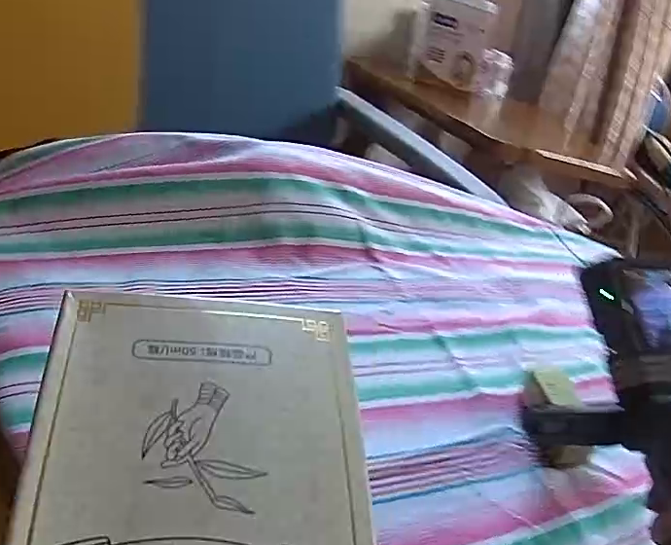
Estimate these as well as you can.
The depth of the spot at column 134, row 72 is 35.3 inches.
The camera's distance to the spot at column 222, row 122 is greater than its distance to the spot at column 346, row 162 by 15.5 inches.
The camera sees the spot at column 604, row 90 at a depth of 63.9 inches.
